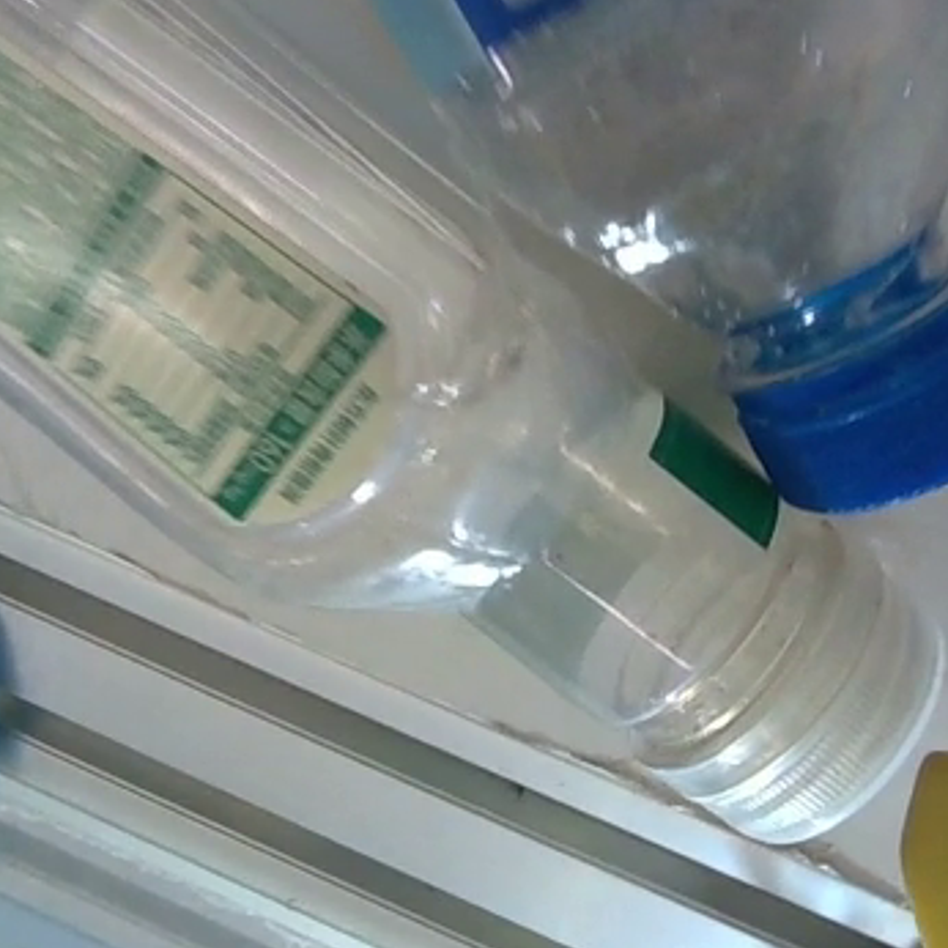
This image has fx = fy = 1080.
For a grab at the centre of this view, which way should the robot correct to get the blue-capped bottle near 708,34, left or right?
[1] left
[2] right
[2] right

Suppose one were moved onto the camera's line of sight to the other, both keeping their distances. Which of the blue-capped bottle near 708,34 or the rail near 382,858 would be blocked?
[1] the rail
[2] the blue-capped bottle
[1] the rail

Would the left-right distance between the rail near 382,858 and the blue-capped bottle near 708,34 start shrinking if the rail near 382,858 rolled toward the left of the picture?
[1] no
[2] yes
[1] no

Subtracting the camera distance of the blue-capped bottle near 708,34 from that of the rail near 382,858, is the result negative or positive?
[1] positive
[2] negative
[1] positive

